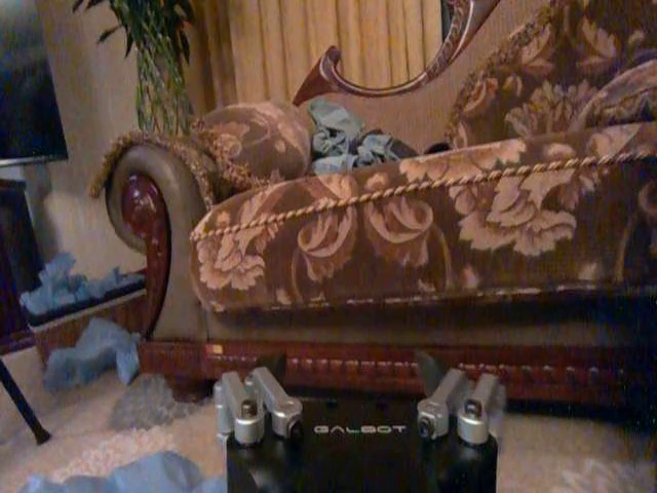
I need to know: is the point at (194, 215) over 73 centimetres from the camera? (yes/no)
yes
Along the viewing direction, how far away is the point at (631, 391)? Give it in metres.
Somewhere near 0.63 metres.
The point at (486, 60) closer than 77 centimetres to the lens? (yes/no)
no
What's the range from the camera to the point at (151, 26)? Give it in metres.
It's 1.78 metres away.
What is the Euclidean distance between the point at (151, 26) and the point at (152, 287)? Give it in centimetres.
approx 136 centimetres
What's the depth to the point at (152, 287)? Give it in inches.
Roughly 38 inches.
